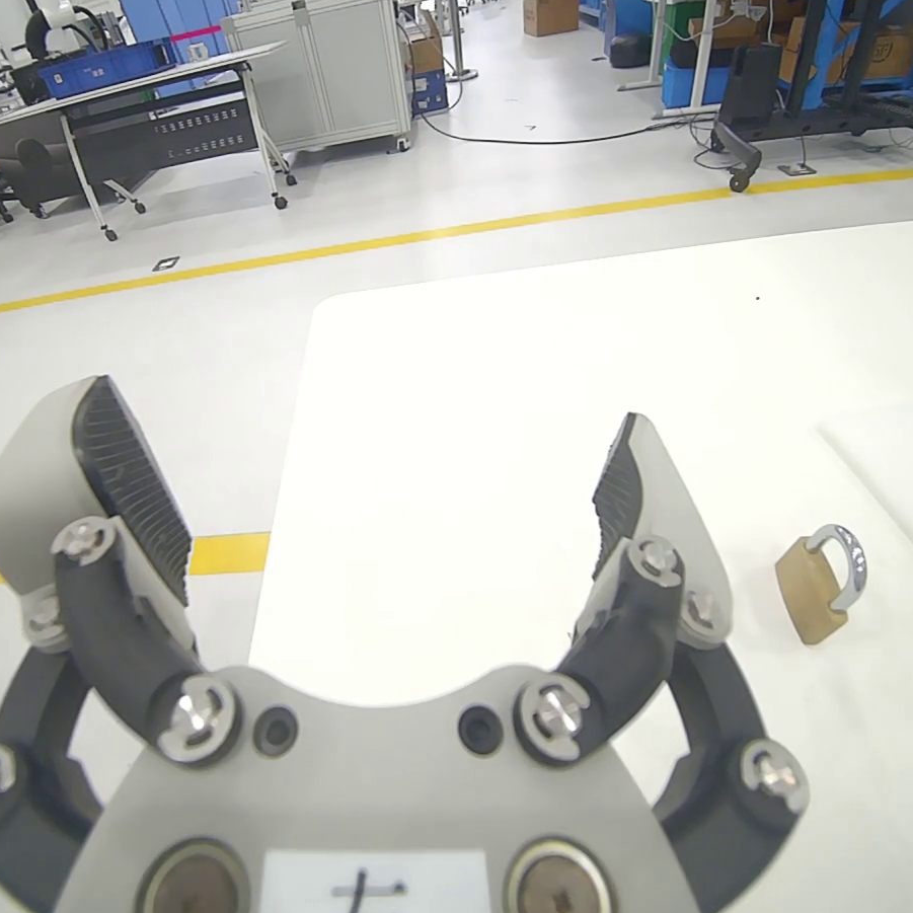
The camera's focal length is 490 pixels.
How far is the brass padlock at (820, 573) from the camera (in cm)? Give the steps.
Physical span ~ 4.2 cm
Edges: (801, 538), (846, 621)
Span in the image = sqrt((846 - 801)**2 + (621 - 538)**2) = 94 px
Depth = focal length * physical span / span in the image = 490 * 4.2 / 94 = 21.9 cm
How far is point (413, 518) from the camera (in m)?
0.33
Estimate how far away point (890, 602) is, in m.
0.24
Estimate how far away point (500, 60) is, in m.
4.22
